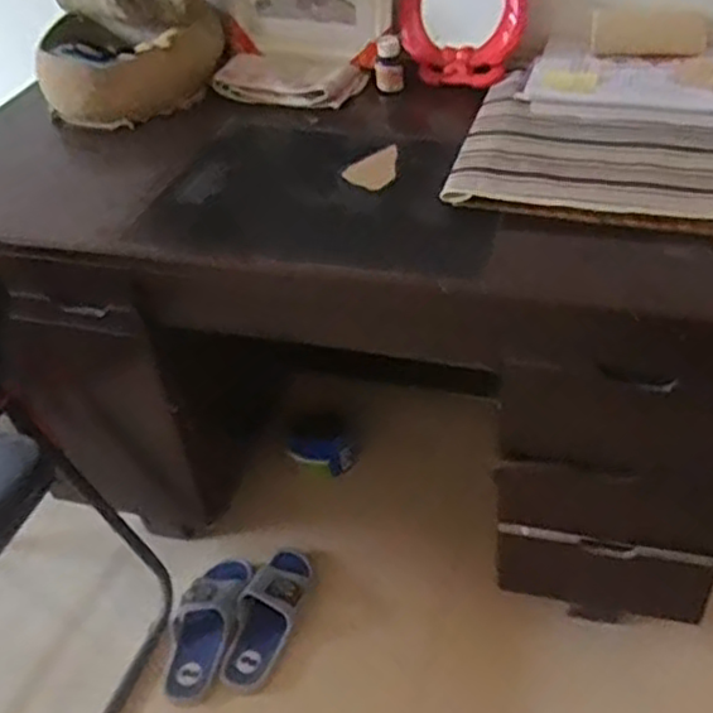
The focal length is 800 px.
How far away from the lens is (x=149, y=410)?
1.28m

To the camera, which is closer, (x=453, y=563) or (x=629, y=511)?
(x=629, y=511)

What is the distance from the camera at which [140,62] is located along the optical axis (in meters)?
1.14

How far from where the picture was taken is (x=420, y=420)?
1.66 metres

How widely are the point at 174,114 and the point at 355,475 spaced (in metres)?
0.77

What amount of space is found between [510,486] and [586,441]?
0.464ft

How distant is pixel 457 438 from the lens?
163.0 centimetres

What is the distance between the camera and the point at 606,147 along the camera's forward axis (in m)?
1.00

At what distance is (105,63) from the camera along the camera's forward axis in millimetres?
1132

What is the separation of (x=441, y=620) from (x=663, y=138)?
34.44 inches

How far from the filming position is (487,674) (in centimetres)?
132.9

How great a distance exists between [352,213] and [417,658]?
77.4cm

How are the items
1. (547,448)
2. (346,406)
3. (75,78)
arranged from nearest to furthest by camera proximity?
1. (547,448)
2. (75,78)
3. (346,406)

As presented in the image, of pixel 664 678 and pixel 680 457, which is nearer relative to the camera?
pixel 680 457

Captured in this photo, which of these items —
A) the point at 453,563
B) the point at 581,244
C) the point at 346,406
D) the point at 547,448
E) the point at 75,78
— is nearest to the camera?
the point at 581,244

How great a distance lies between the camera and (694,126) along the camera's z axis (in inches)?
38.91

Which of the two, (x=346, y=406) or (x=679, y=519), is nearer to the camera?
(x=679, y=519)

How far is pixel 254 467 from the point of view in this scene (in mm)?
1586

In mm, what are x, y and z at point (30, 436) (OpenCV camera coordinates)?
(-465, 115, 1207)

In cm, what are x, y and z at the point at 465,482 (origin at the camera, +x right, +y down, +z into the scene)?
(22.0, 25.2, 158.3)

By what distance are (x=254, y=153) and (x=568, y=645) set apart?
930mm

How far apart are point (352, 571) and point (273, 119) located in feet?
2.66

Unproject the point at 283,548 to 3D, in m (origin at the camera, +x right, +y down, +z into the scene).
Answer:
(-0.132, 0.357, 1.511)
